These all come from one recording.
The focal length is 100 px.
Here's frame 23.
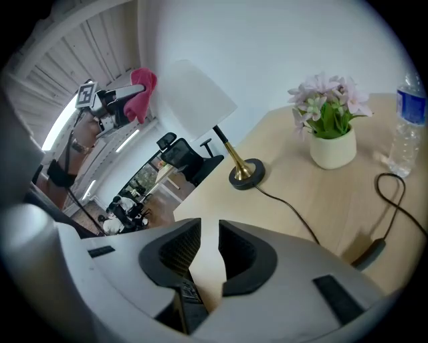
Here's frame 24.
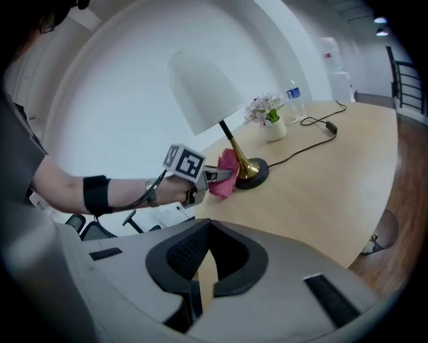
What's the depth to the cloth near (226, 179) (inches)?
12.3in

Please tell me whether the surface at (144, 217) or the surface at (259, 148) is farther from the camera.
The surface at (144, 217)

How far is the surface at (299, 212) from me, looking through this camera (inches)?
6.4in

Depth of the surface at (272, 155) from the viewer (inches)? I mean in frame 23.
13.4in

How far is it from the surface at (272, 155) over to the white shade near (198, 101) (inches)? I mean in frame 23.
12.2in

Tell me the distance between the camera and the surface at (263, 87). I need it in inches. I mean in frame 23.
23.3in

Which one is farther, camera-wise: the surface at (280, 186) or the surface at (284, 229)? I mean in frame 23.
The surface at (280, 186)

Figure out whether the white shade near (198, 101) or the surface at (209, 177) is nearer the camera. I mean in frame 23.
The white shade near (198, 101)

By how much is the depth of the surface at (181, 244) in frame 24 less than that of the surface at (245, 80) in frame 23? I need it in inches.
22.9in

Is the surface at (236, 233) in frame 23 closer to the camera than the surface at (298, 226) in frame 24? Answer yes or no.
Yes

